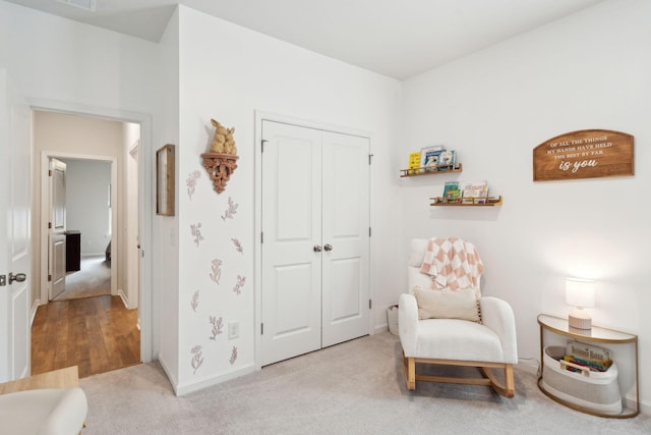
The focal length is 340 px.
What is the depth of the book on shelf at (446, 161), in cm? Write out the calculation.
Edge pixels: (447, 149), (447, 170)
True size ≈ 18.4 cm
Apparent size = 170 − 149 = 21 px
Distance from the camera = focal length × true size / apparent size = 340 × 18.4 / 21 = 297.9 cm
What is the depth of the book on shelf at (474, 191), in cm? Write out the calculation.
Edge pixels: (461, 192), (488, 192)
True size ≈ 22.7 cm
Apparent size = 488 − 461 = 27 px
Distance from the camera = focal length × true size / apparent size = 340 × 22.7 / 27 = 285.9 cm
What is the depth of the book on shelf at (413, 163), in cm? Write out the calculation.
Edge pixels: (415, 151), (412, 174)
True size ≈ 22.7 cm
Apparent size = √((415 − 412)² + (174 − 151)²) = 23 px
Distance from the camera = focal length × true size / apparent size = 340 × 22.7 / 23 = 335.6 cm
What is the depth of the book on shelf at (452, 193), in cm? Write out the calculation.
Edge pixels: (452, 181), (452, 203)
True size ≈ 19.5 cm
Apparent size = 203 − 181 = 22 px
Distance from the camera = focal length × true size / apparent size = 340 × 19.5 / 22 = 301.4 cm
